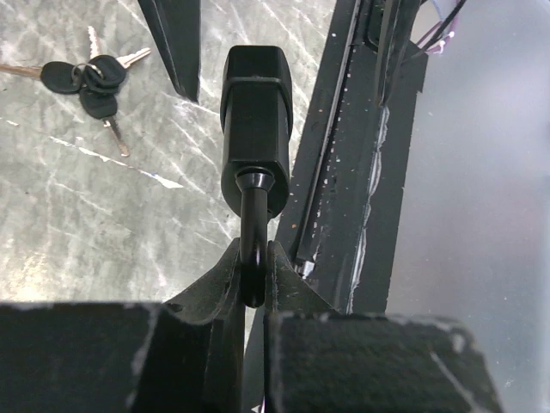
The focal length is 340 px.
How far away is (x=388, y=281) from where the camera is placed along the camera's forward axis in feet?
1.30

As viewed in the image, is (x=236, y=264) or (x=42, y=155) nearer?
(x=236, y=264)

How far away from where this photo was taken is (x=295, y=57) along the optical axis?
1.242ft

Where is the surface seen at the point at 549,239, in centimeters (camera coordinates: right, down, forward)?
(48.0, 5.4, 58.0)

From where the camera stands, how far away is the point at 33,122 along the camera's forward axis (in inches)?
10.17

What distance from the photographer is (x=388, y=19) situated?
11.4cm

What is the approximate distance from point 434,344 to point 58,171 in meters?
0.30

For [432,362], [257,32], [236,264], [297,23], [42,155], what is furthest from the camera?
[297,23]

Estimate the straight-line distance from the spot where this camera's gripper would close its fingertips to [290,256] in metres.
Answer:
0.21

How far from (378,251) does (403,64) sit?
0.26 m

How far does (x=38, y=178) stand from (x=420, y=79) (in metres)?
0.47

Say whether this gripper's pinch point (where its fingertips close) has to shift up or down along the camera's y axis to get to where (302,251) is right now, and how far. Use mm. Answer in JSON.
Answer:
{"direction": "down", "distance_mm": 28}

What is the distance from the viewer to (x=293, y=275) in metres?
0.10

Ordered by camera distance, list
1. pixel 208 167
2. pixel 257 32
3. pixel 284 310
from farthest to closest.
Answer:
pixel 257 32
pixel 208 167
pixel 284 310

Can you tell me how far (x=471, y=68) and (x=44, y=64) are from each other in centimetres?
57.4

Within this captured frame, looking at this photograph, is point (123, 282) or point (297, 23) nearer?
point (123, 282)

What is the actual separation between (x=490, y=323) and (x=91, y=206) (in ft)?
1.73

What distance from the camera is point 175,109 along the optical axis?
1.017 ft

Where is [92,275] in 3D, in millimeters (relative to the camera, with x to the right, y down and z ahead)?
(-144, 53, 264)

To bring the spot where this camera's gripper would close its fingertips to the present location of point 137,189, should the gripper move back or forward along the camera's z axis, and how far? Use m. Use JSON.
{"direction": "forward", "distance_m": 0.138}

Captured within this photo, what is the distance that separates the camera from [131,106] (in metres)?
0.29

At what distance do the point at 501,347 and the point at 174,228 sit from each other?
19.32 inches

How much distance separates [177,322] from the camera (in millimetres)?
41

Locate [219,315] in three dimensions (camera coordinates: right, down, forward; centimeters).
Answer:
(-1.2, 2.3, 7.1)

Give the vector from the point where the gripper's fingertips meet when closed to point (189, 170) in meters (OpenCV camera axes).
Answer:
(-0.072, -0.052, 0.160)

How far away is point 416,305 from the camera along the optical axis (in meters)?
0.41
